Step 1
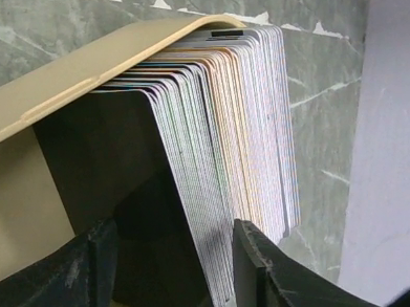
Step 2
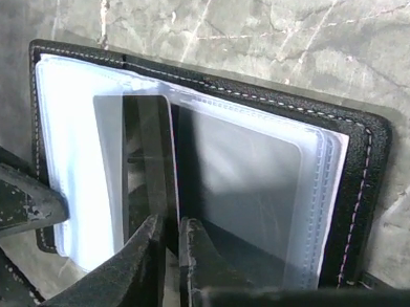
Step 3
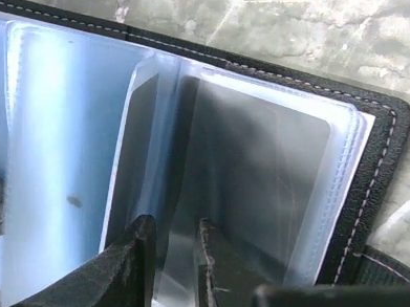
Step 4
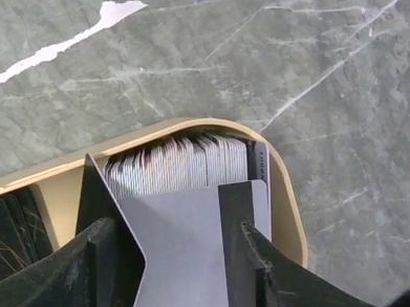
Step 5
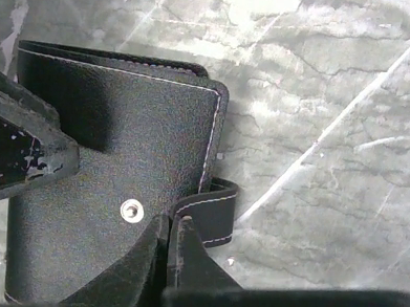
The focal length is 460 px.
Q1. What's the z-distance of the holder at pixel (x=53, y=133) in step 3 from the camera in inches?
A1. around 5.3 inches

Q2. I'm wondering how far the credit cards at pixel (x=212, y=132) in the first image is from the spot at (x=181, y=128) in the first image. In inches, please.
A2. around 0.6 inches

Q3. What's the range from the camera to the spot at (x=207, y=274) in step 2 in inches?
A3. around 3.6 inches

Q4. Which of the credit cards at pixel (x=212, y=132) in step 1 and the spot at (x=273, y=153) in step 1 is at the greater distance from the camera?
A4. the spot at (x=273, y=153) in step 1

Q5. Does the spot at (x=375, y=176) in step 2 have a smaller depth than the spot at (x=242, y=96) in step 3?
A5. yes

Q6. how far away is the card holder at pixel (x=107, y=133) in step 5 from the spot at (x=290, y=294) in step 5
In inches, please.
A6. around 5.4 inches

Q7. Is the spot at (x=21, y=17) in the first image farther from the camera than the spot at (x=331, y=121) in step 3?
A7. yes

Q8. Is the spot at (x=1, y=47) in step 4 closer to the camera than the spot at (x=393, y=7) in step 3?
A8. no

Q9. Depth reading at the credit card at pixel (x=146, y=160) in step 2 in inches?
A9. around 6.2 inches

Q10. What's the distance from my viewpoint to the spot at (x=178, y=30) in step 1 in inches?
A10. around 5.6 inches

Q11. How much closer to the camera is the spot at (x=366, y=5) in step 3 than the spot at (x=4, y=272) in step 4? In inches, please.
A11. 2.8 inches

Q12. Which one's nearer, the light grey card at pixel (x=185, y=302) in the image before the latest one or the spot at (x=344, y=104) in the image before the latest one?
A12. the light grey card at pixel (x=185, y=302) in the image before the latest one

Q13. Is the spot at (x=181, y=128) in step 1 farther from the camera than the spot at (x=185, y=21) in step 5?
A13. no

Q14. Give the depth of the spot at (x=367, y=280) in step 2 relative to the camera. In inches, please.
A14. around 4.6 inches

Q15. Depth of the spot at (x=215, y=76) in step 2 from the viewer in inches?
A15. around 5.6 inches

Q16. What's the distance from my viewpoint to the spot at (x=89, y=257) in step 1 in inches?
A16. around 4.3 inches

